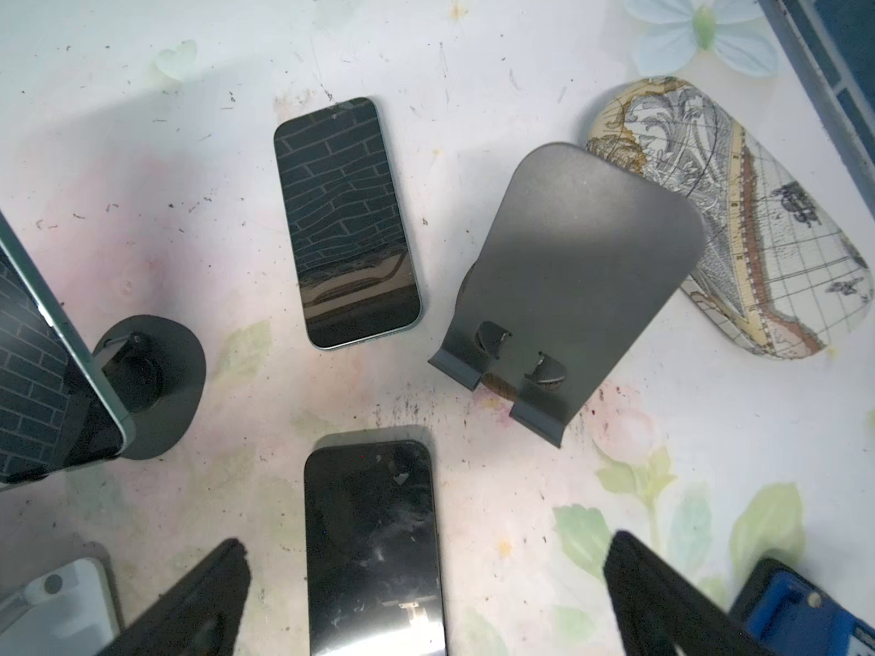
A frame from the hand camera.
Would you say the dark phone at (x=374, y=570) is left or right of the gripper?

It's left for the dark phone at (x=374, y=570).

Would you say the dark round stand at (x=151, y=351) is left or right of the gripper?

It's left for the dark round stand at (x=151, y=351).

Looking through the gripper camera, what's the vertical distance between the gripper's aim line and the dark phone at (x=374, y=570)?

Roughly 4.0 inches down.

